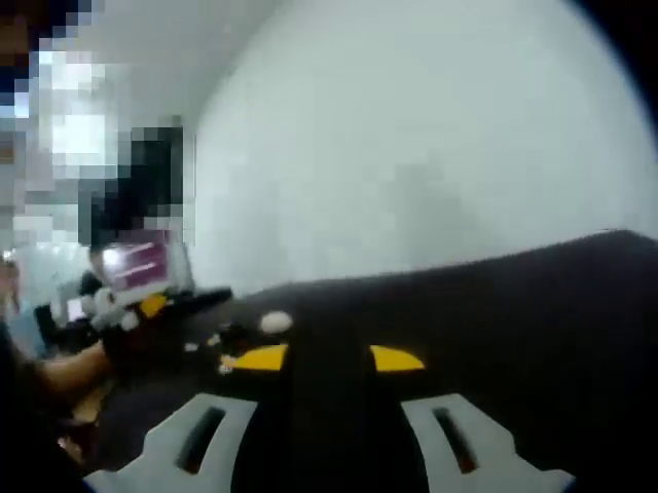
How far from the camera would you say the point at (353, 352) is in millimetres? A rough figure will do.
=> 217 mm
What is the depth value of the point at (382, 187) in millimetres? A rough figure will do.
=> 569 mm
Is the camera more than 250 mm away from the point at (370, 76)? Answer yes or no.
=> yes
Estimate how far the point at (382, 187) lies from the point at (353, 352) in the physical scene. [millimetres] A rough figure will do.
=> 465 mm
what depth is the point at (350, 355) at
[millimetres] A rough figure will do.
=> 211 mm
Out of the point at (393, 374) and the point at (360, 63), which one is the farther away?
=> the point at (360, 63)
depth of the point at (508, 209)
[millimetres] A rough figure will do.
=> 359 mm
